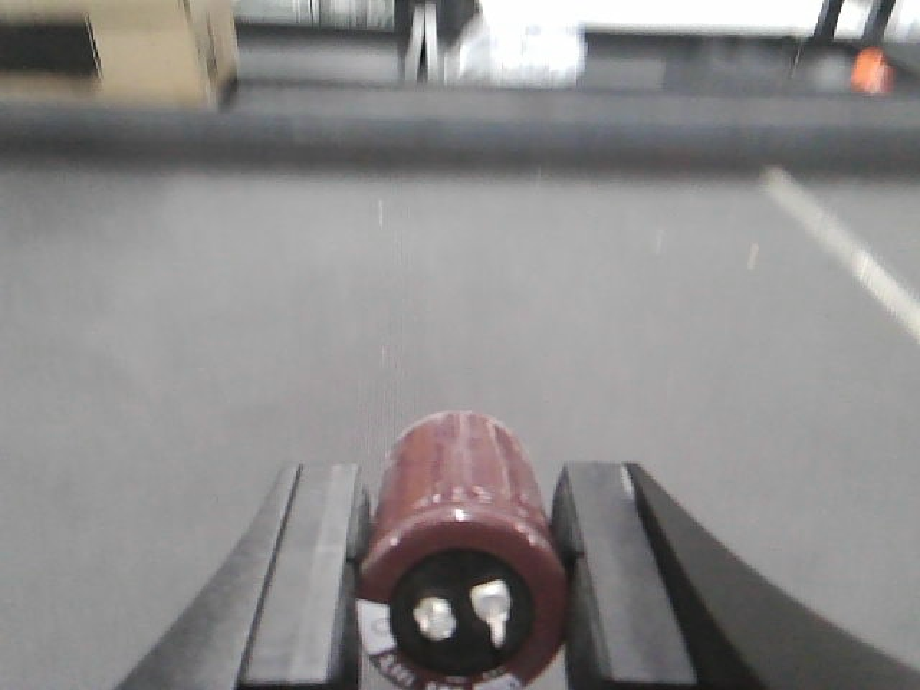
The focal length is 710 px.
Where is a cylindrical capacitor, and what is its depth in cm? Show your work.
Position in the image: (462, 595)
Edge pixels: (370, 550), (554, 550)
Size in pixels = 554 - 370 = 184 px
True size ~ 2.5 cm
Depth = focal length * true size / size in pixels = 710 * 2.5 / 184 = 9.6 cm
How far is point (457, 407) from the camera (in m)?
0.549
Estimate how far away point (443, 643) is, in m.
0.098
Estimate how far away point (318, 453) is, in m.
0.482
